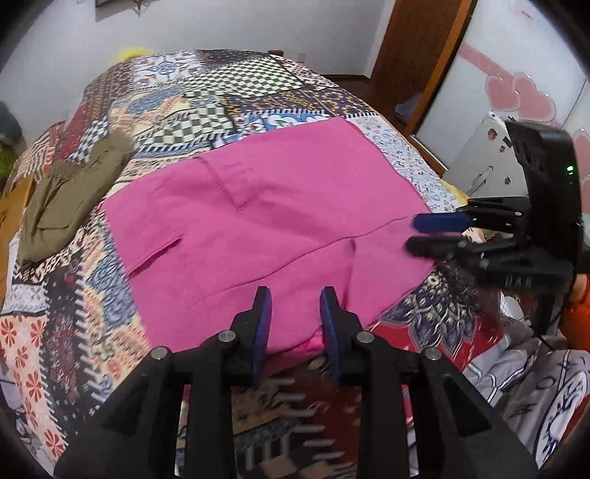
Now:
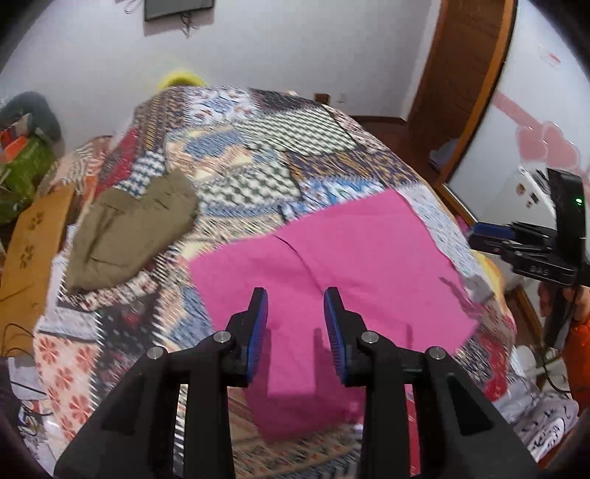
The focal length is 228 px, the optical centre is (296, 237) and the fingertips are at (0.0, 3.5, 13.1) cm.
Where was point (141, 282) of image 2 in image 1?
[77, 239]
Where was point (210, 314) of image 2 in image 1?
[118, 246]
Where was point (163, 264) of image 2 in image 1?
[94, 214]
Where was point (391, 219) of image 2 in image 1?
[338, 143]
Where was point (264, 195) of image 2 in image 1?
[196, 133]
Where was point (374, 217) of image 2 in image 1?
[317, 141]
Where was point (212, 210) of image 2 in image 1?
[140, 153]
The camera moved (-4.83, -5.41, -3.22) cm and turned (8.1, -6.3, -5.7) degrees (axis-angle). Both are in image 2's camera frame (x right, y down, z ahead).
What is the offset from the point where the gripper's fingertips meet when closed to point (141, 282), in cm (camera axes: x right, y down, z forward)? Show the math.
Match in image 1: (77, 239)
Lens distortion: too large to triangulate
Estimated depth ~ 24.2 cm
Right of the camera ~ -20.2 cm
Down from the camera ~ 5.8 cm
Offset = (right, down, depth) - fingertips = (-20.2, 5.8, 24.2) - (0.0, 3.5, 13.1) = (-20.2, 2.3, 11.1) cm
Would the fingertips close on that exact spot? no
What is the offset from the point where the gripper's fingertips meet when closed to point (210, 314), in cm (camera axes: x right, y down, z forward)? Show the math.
Match in image 1: (118, 246)
Lens distortion: too large to triangulate
Estimated depth ~ 17.7 cm
Right of the camera ~ -7.3 cm
Down from the camera ~ 6.6 cm
Offset = (right, down, depth) - fingertips = (-7.3, 6.6, 17.7) - (0.0, 3.5, 13.1) = (-7.3, 3.1, 4.6) cm
Would the fingertips close on that exact spot? no
